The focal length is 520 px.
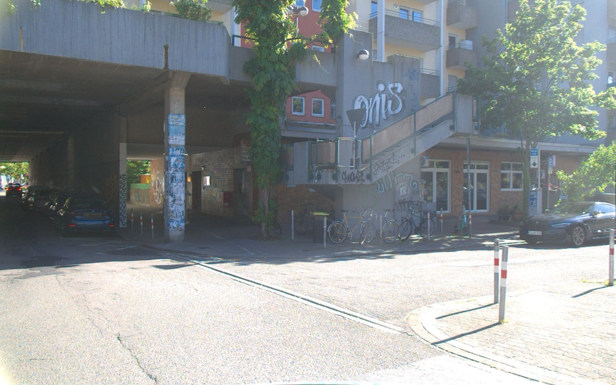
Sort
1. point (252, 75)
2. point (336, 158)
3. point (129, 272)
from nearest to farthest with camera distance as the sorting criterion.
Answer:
point (129, 272)
point (336, 158)
point (252, 75)

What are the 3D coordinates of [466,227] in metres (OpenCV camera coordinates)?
(5.67, 1.36, 19.21)

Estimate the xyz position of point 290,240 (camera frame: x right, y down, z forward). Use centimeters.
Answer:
(-73, 157, 1685)

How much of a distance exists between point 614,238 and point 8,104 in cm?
2202

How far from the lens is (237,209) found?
25.3 meters

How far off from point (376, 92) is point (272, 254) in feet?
23.4

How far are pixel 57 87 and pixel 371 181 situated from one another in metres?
11.9

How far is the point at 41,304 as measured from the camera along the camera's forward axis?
7.78 metres

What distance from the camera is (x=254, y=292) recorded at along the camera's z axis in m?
8.66

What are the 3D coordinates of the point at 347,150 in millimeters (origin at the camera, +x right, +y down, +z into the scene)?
(1047, -1114, 15773)

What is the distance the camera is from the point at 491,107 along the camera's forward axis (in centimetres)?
2176

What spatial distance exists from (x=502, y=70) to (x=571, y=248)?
364 inches

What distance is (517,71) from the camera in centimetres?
2183

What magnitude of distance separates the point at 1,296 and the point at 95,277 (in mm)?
2025

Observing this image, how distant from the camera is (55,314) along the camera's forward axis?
23.3 feet

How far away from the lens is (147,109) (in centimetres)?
2006

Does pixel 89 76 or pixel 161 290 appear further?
pixel 89 76

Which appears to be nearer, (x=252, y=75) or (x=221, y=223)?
(x=252, y=75)

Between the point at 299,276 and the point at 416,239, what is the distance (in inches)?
322

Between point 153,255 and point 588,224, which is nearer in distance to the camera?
point 153,255

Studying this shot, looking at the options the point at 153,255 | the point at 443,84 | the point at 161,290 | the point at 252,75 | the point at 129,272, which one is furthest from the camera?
the point at 443,84

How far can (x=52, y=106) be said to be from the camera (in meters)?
22.2

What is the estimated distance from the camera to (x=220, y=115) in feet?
81.3
